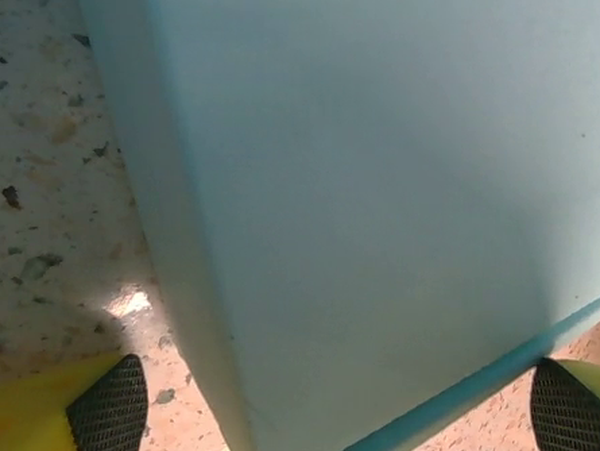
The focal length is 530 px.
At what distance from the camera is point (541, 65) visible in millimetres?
67

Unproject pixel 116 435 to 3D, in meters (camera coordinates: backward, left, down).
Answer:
(-0.086, 0.029, 0.033)

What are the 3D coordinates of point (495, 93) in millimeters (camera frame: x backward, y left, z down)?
(-65, -25, -17)

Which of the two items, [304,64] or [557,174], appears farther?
[557,174]

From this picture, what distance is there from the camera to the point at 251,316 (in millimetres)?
60

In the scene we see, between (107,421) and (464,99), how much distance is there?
0.070m

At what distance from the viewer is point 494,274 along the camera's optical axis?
76 mm

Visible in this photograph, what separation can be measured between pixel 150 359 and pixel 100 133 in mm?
43

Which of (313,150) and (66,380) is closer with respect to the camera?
(313,150)

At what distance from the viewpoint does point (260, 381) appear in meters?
0.064

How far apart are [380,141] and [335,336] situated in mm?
25

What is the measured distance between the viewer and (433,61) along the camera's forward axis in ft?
0.192

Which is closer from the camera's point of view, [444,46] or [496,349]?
[444,46]

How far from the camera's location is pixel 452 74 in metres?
0.061

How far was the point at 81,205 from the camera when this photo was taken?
0.279ft

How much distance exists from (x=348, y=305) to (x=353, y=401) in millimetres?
15

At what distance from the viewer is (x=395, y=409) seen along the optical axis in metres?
0.077

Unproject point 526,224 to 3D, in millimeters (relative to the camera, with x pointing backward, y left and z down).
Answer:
(-75, -33, 0)

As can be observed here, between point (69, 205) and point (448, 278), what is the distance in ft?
0.193

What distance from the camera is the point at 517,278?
3.11 inches

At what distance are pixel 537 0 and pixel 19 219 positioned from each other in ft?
0.261
